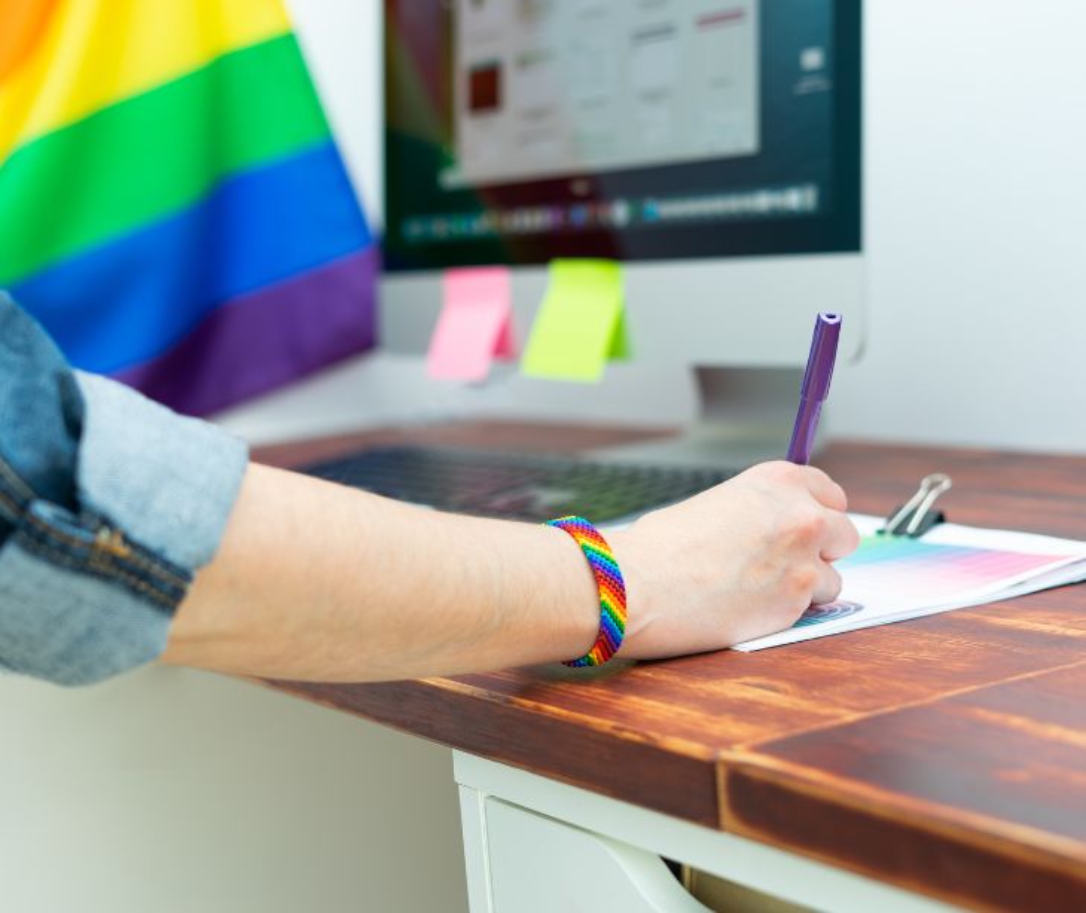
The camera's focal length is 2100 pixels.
Of the green sticky note at 577,323 and the rainbow beaded bracelet, the shallower in depth is the rainbow beaded bracelet.
The monitor stand at 728,421 and the rolled denim cuff at 156,472 sit about 71.7 centimeters from each other.
The camera is separated from the keyboard at 516,482 by 130.6 centimeters.
Weighing the monitor stand against the rolled denim cuff at 156,472 for camera distance, the nearer is the rolled denim cuff.
